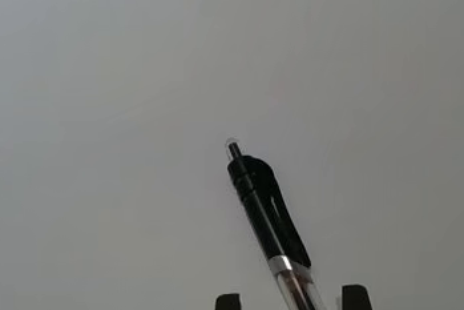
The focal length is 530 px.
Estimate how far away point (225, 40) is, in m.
0.252
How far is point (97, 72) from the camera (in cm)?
24.5
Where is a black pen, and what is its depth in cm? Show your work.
Pixel: (251, 177)
Endpoints: (275, 277), (310, 262)
Size in pixels = √((310 − 275)² + (277 − 262)²) = 38 px
True size ≈ 1.4 cm
Distance = focal length × true size / size in pixels = 530 × 1.4 / 38 = 19.5 cm
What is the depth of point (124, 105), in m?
0.236
